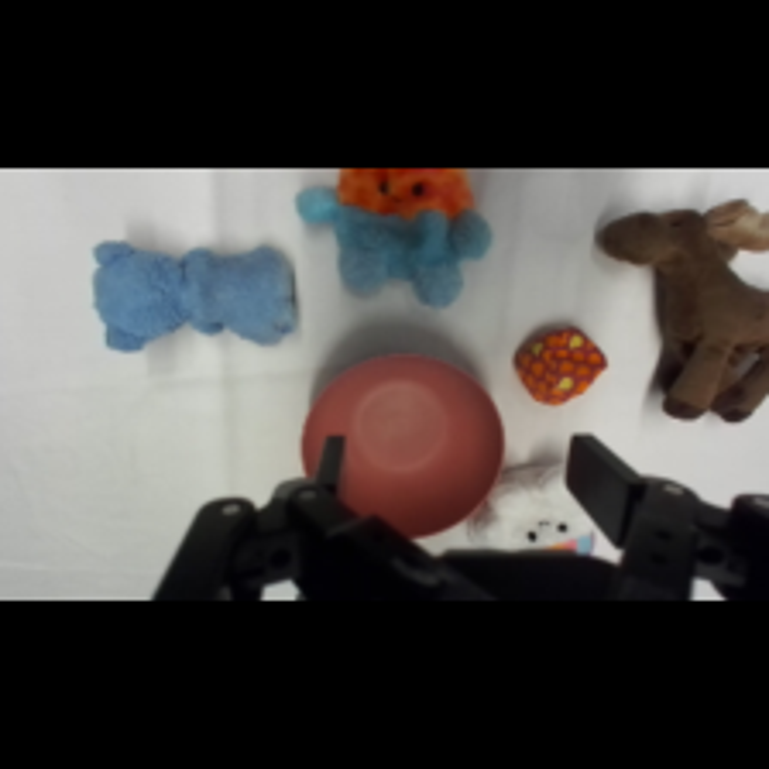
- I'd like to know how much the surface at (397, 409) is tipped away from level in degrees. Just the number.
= 1
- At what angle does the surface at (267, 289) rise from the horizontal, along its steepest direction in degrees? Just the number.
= 17
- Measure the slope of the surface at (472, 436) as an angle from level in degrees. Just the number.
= 50
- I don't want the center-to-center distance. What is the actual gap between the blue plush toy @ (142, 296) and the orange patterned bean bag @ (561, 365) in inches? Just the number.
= 7.7
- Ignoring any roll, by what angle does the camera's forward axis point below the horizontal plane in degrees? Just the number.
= 74
